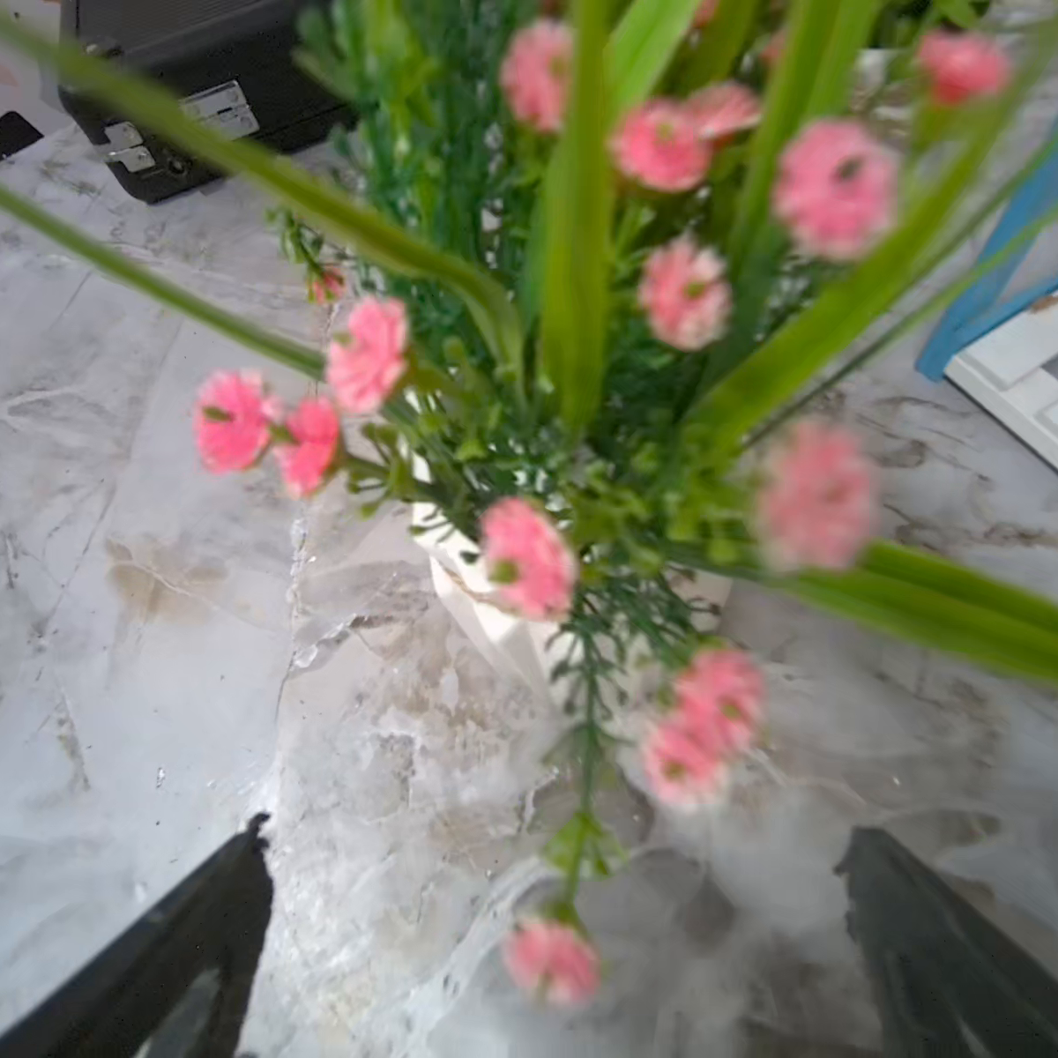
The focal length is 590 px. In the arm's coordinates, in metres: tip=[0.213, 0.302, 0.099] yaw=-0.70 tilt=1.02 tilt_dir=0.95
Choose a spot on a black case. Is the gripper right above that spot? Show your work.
Black case: at (199, 46)
Going straight down, the gripper lands at: (601, 885)
Gap right in the picture: about -0.189 m
Gap up in the picture: about 0.340 m
Picture right, in the arm's axes = (cos(yaw), sin(yaw)) = (cos(-0.70), sin(-0.70)) = (0.765, -0.644)
Picture up, in the arm's axes = (-sin(yaw), cos(yaw)) = (0.644, 0.765)
Move = gap right * picture right + gap up * picture up = -0.189 * (0.765, -0.644) + 0.340 * (0.644, 0.765) = (0.074, 0.382) m
Goal = tip + move = (0.213, 0.302) + (0.074, 0.382) = (0.287, 0.684) m
Distance to move = sqrt(0.074^2 + 0.382^2) = 0.389 m
Lined up (within 0.02 m)? 0.389 >= 0.02, so no
